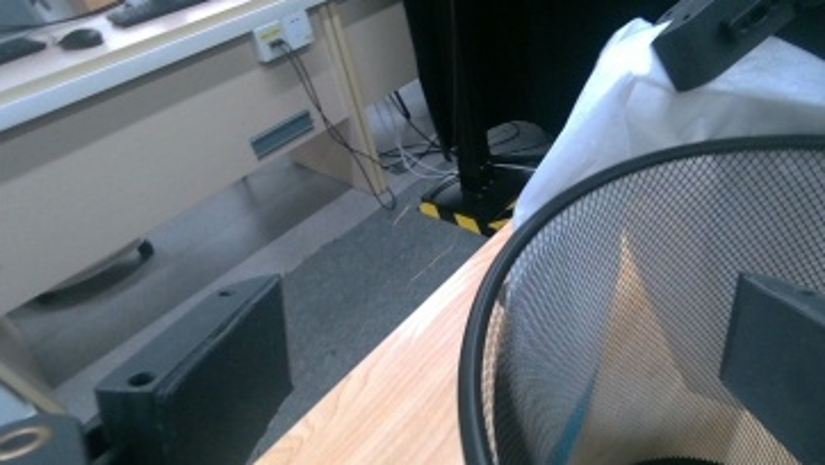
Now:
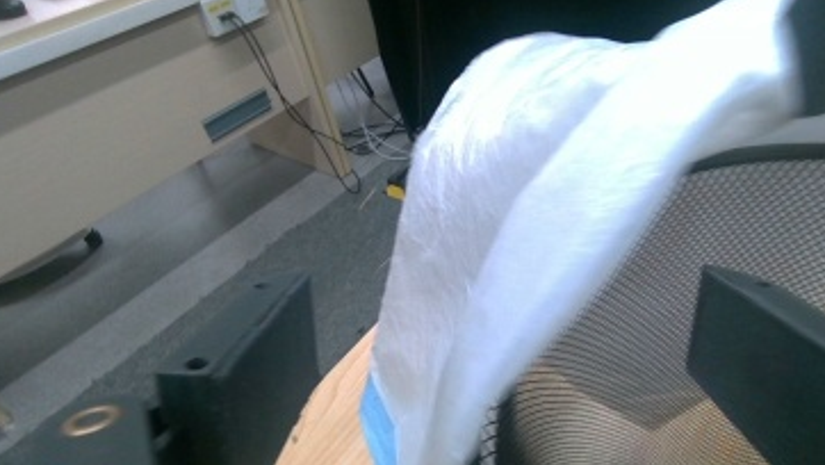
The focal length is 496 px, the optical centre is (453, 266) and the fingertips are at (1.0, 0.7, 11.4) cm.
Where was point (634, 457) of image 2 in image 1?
[647, 441]
